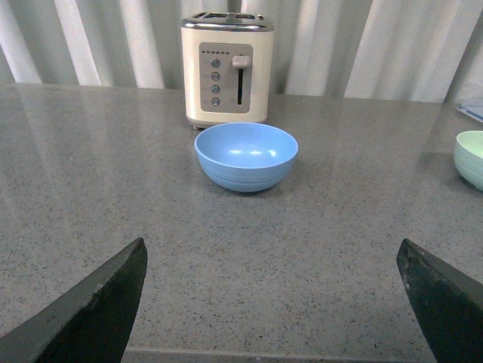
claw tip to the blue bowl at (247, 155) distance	359 millimeters
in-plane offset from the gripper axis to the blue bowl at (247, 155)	right 1 millimeter, then down 118 millimeters
